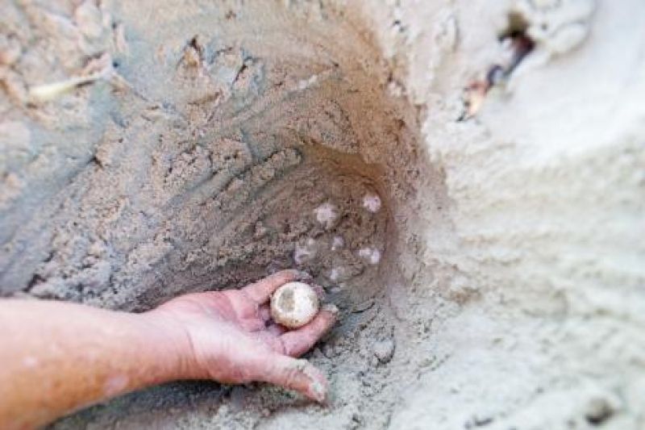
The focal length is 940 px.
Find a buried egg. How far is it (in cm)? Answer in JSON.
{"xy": [294, 305], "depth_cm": 78.8}
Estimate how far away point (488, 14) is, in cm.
67.5
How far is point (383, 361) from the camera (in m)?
0.77
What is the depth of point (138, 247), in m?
0.77
